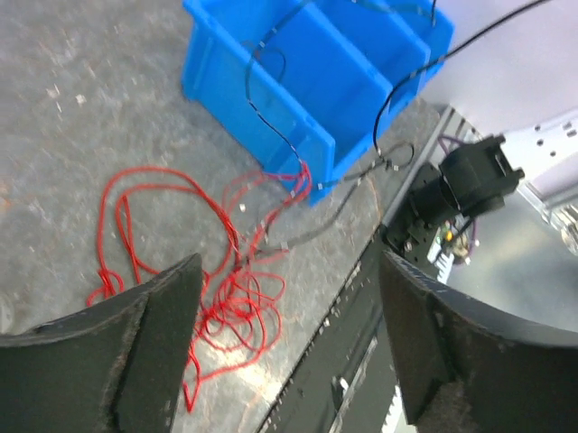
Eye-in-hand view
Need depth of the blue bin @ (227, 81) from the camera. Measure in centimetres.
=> 38.1
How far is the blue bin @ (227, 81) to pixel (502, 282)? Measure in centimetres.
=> 51.2
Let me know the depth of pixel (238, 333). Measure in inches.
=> 13.6
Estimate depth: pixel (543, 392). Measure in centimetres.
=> 5.5
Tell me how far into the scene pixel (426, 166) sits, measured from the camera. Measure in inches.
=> 23.0
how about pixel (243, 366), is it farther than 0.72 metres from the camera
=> no
